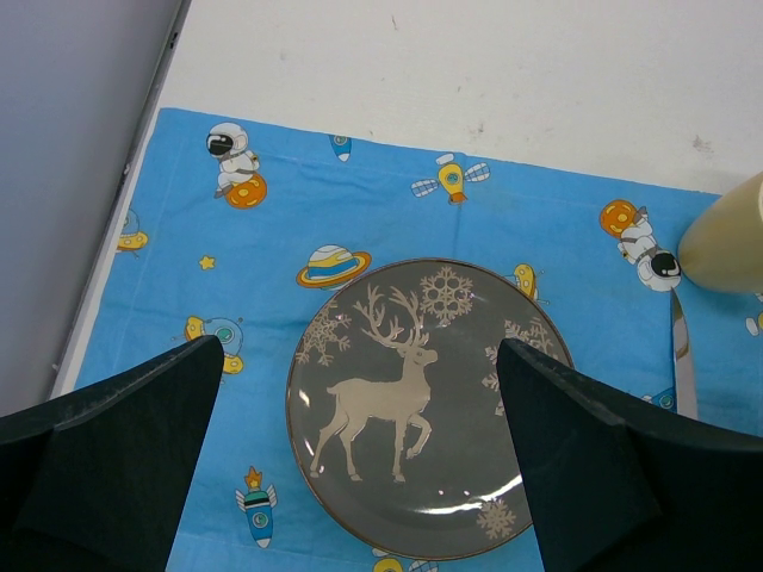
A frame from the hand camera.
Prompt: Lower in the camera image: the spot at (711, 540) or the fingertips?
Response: the spot at (711, 540)

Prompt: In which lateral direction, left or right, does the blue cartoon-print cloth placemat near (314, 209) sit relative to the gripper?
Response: left

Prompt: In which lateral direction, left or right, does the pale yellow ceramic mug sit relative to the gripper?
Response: right

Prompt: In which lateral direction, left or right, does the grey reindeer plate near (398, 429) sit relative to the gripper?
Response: right

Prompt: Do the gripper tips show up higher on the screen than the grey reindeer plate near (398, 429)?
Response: yes

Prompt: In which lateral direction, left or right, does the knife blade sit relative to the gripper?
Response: right

